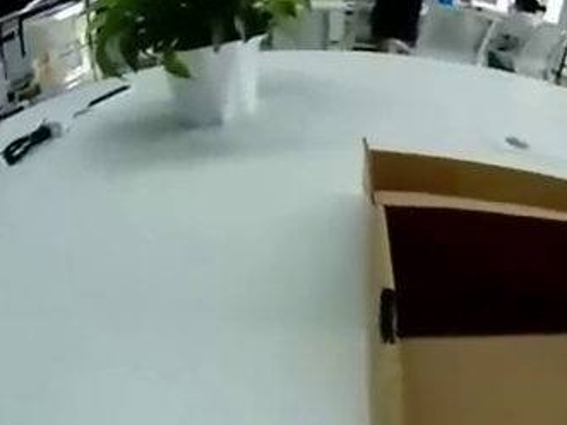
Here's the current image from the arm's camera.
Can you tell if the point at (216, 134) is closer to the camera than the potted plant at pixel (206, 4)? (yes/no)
No.

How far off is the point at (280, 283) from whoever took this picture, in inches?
Approximately 10.8 inches.

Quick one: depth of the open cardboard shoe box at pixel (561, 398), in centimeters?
Approximately 15.2 centimeters.

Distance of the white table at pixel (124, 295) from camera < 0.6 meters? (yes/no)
Yes.

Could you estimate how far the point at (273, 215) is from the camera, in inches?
Approximately 13.5 inches.

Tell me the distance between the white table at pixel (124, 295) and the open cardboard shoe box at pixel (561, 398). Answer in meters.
Approximately 0.334 meters.

